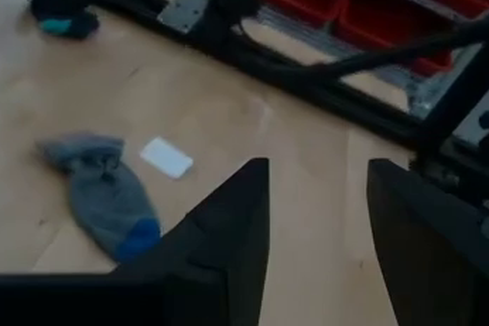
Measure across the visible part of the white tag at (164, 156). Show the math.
True size: about 5.0 cm
Endpoints: (147, 145), (186, 170)
Size in pixels = sqrt((186 - 147)^2 + (170 - 145)^2) = 46 px
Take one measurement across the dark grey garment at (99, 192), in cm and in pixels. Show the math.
True size: about 6.2 cm
Endpoints: (71, 207), (135, 174)
Size in pixels = sqrt((135 - 71)^2 + (207 - 174)^2) = 72 px
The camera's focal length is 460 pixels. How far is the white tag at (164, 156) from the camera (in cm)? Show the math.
Distance = focal length * true size / size in pixels = 460 * 5.0 / 46 = 50.0 cm
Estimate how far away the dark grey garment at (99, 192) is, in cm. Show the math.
Distance = focal length * true size / size in pixels = 460 * 6.2 / 72 = 39.6 cm
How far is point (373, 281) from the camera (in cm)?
47.2
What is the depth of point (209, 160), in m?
0.510
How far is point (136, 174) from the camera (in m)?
0.452
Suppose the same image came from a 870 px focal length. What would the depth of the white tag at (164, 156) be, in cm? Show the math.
Distance = focal length * true size / size in pixels = 870 * 5.0 / 46 = 94.6 cm
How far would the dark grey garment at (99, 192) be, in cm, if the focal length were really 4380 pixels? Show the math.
Distance = focal length * true size / size in pixels = 4380 * 6.2 / 72 = 377.2 cm
